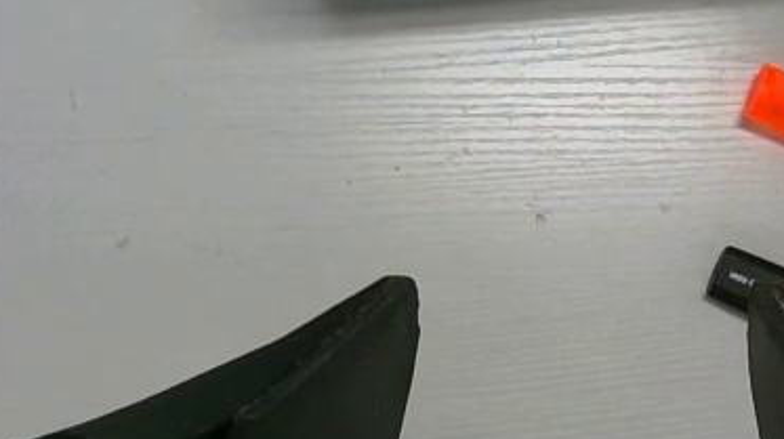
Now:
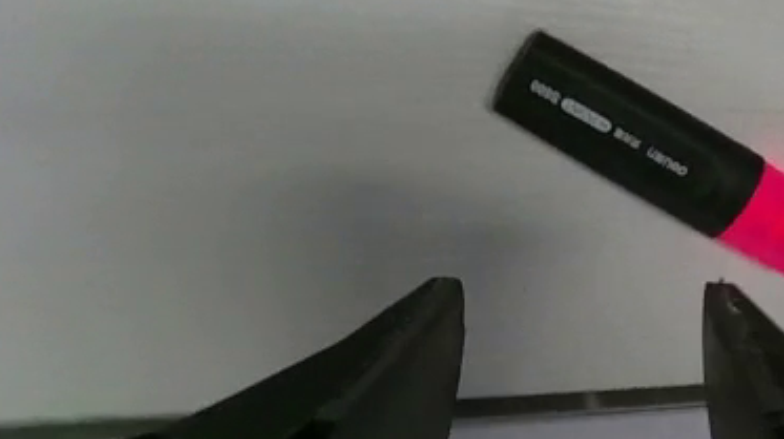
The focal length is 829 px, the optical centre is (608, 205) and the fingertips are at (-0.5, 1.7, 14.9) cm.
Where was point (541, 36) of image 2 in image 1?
[730, 248]
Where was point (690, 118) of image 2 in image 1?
out of view
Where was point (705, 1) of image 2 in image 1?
out of view
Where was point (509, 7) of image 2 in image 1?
[710, 238]
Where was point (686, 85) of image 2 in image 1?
out of view
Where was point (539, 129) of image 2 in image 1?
[737, 302]
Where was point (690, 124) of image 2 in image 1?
out of view
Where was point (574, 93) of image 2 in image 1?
[755, 277]
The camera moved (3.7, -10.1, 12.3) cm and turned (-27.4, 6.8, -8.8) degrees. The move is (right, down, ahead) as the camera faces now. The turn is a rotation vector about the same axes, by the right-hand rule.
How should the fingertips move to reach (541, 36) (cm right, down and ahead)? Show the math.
Same point in image 1: (730, 248)
Lens distortion: small
Corrected for the turn = (730, 248) rotated by (27.4, -6.8, 8.8) degrees = (660, -156)
Disparity in y = -156 - 36 = -192 px
Pixels from centre = -156 - 205 = -361 px
Depth = (focal length · move down - pixels from centre · move ahead) / disparity = (829 · (-10.1) - (-361) · 12.3) / (-192) = (-8372.9 - (-4440.3)) / (-192) = -3932.6 / (-192) = 20.5 cm
Right of the camera = (x - centre x) · depth / focal length = (541 - 608) · 20.5 / 829 = -1.7 cm
Down from the camera = (y - centre y) · depth / focal length = (36 - 205) · 20.5 / 829 = -4.2 cm
Offset = (right, down, depth) - fingertips = (-1.7, -4.2, 20.5) - (-0.5, 1.7, 14.9) = (-1.2, -5.9, 5.6) cm
Between the fingers? no
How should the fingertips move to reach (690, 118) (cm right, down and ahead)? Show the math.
Same point in image 1: out of view, so can't triangulate
Depth ≈ 22.2 cm
Right of the camera = (x - centre x) · depth / focal length = (690 - 608) · 22.2 / 829 = 2.2 cm
Down from the camera = (y - centre y) · depth / focal length = (118 - 205) · 22.2 / 829 = -2.3 cm
Offset = (right, down, depth) - fingertips = (2.2, -2.3, 22.2) - (-0.5, 1.7, 14.9) = (2.7, -4.0, 7.3) cm
Between the fingers? no
